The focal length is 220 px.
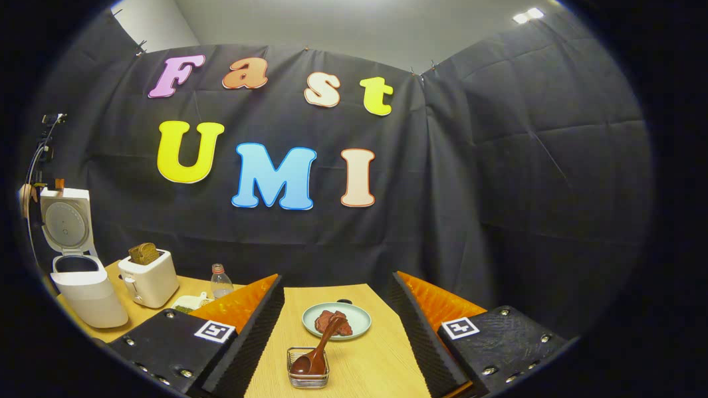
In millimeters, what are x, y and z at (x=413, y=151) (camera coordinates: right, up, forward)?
(320, 285, 1085)

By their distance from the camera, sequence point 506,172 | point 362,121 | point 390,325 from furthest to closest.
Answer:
point 362,121, point 506,172, point 390,325

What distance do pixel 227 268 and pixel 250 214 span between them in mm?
316

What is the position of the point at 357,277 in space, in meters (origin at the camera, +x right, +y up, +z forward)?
(0.023, -0.435, 0.982)

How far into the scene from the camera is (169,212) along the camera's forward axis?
27.59 inches

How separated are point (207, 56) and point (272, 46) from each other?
382mm

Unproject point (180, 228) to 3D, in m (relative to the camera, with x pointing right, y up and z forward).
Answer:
(-0.777, -0.167, 0.725)

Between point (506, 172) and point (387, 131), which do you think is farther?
point (387, 131)

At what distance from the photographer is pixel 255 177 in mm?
859

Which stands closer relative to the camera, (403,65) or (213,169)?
(213,169)

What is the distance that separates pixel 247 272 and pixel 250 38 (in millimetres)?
1453

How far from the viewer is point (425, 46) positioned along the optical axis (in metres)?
1.34

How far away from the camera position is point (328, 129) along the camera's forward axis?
0.98 meters

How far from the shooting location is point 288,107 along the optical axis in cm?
90.4

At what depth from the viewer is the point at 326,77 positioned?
96.9cm

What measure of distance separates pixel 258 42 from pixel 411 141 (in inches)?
44.37

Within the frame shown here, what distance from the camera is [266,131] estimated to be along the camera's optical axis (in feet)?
2.85

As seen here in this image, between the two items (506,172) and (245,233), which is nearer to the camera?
(506,172)

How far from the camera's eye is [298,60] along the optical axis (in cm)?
89.8

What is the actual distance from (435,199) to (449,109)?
565 millimetres

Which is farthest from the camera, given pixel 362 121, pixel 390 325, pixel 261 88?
pixel 362 121

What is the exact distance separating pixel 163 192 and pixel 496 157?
1452 mm

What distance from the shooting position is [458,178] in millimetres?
884
